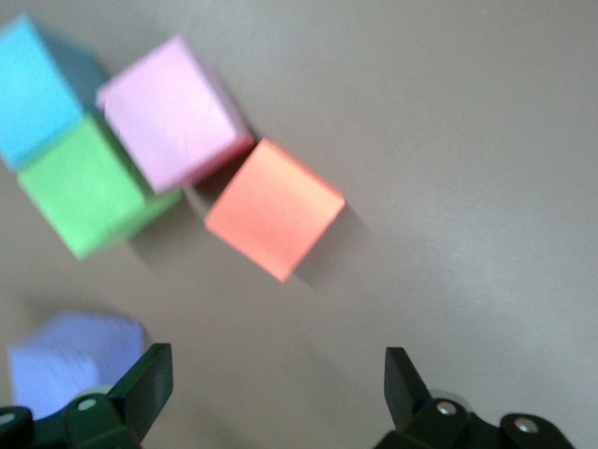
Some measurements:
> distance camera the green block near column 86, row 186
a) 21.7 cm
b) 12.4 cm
a) 21.7 cm
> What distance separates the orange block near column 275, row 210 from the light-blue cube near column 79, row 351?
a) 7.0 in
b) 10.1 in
a) 7.0 in
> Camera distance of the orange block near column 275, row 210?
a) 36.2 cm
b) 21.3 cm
b) 21.3 cm
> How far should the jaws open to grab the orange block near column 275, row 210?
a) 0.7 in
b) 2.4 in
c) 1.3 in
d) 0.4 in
b) 2.4 in
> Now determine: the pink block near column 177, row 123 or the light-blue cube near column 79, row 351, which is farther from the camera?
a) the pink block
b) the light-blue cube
b) the light-blue cube
